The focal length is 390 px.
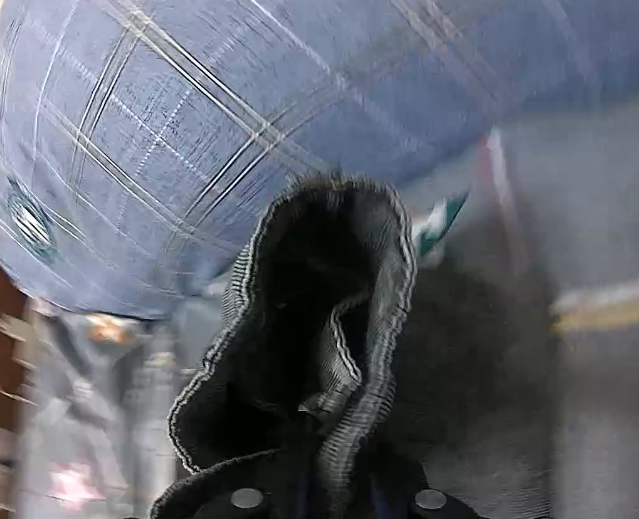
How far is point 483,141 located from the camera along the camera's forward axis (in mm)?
263

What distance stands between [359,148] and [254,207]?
0.117 meters

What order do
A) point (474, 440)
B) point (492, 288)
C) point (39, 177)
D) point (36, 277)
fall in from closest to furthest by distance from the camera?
point (474, 440) → point (492, 288) → point (39, 177) → point (36, 277)

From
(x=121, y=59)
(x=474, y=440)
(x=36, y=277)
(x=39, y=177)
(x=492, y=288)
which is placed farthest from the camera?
(x=36, y=277)

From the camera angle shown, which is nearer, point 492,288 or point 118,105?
point 492,288

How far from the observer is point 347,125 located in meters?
0.284

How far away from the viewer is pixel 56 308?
61.3cm

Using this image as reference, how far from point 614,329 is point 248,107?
289 millimetres

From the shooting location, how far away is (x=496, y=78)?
0.227 metres

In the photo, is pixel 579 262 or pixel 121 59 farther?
pixel 121 59

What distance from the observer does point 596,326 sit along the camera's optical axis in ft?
0.520

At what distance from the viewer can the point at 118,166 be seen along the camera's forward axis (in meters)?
0.354

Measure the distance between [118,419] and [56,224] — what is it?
0.302m

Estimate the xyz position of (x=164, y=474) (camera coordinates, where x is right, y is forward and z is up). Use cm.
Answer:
(-18.8, 37.7, -24.6)

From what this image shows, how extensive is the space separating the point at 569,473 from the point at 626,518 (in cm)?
4.1

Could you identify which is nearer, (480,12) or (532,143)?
(480,12)

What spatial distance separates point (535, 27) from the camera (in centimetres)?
19.0

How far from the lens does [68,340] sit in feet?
1.852

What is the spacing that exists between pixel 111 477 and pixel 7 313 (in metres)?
0.470

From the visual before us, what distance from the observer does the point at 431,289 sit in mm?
237

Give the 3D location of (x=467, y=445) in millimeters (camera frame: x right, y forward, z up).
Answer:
(80, 177, -97)

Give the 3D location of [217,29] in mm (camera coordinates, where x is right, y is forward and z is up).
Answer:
(-75, 246, 176)

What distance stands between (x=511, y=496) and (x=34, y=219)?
24.40 inches
